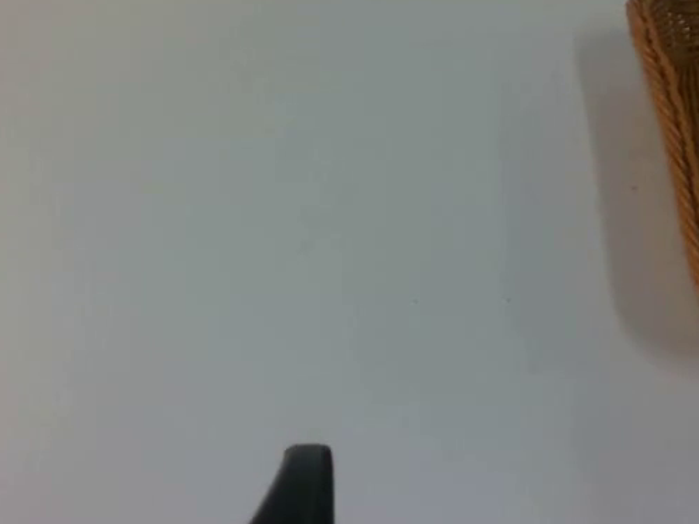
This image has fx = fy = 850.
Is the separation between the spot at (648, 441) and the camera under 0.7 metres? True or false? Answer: True.
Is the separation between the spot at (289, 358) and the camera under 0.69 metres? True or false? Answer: True.
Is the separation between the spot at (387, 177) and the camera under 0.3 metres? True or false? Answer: False.
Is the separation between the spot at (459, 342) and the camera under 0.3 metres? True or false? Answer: False.
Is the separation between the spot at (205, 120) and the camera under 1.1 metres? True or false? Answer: True.
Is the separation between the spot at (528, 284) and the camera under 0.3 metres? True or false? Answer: False.
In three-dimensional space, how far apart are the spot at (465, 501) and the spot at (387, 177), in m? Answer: 0.229 metres.
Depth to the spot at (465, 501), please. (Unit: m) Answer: 0.416 metres.
